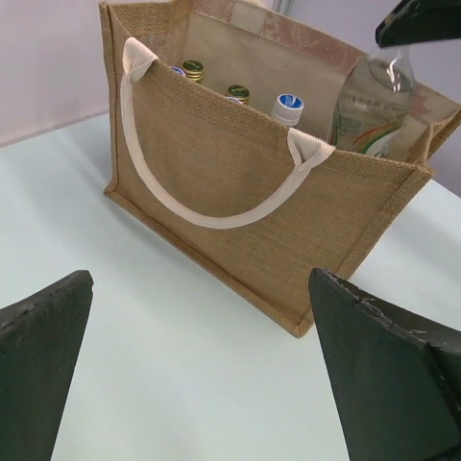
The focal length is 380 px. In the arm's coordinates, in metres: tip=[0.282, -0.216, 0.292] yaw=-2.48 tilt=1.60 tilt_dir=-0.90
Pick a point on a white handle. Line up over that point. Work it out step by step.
White handle: at (213, 222)
Going straight down, the gripper lands at: (162, 440)
Gap right in the image ≈ 0.032 m
Gap up in the image ≈ 0.170 m
Image right, in the arm's axes = (cos(yaw), sin(yaw)) = (cos(-2.48), sin(-2.48)) = (-0.789, -0.614)
Image up, in the arm's axes = (-sin(yaw), cos(yaw)) = (0.614, -0.789)
Move = gap right * image right + gap up * image up = 0.032 * (-0.789, -0.614) + 0.170 * (0.614, -0.789) = (0.079, -0.154) m
Goal = tip + move = (0.282, -0.216) + (0.079, -0.154) = (0.361, -0.370) m
Distance to move = sqrt(0.079^2 + (-0.154)^2) = 0.173 m
Lined up already (within 0.02 m)? 0.173 >= 0.02, so no
